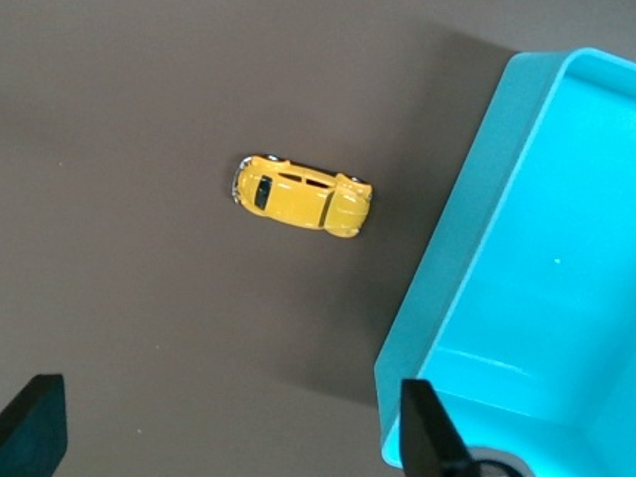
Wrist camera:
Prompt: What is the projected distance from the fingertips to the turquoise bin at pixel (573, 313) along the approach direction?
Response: 32.1 cm.

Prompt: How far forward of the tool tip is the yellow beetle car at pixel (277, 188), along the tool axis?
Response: 27.5 cm.

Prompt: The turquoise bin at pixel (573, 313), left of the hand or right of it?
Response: Right.

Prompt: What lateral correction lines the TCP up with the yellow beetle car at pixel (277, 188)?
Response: 1.5 cm right.

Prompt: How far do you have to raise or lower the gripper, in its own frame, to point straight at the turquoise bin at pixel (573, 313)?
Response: 9.2 cm down.

